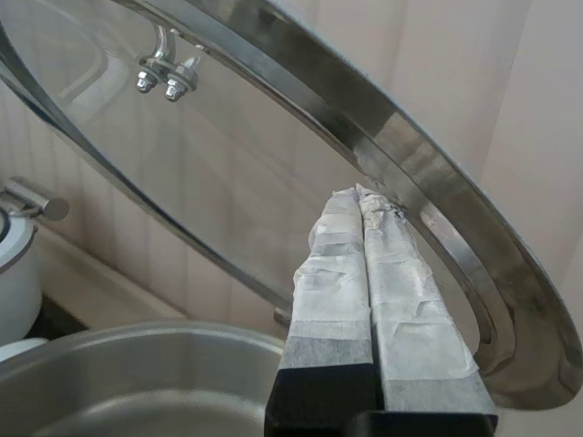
the spot at (x=68, y=219) distance from viewpoint (millimetres): 678
pot pixel: (x=102, y=371)
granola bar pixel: Granola bar not visible
